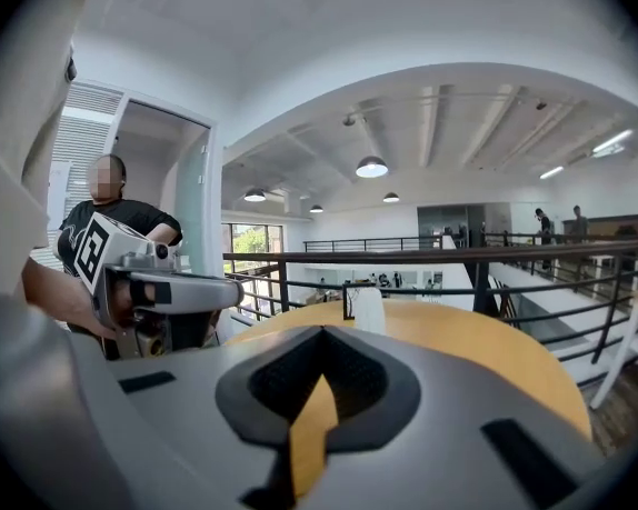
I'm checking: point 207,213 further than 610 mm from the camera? Yep.
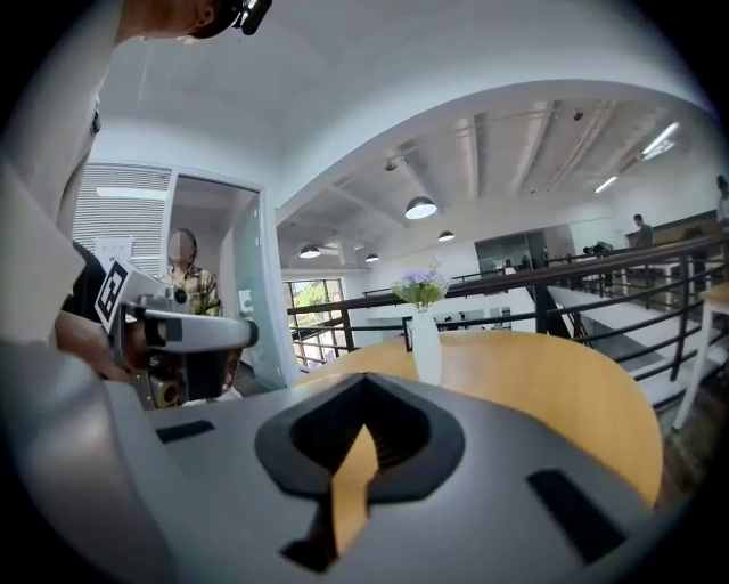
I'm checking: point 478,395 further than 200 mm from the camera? Yep.
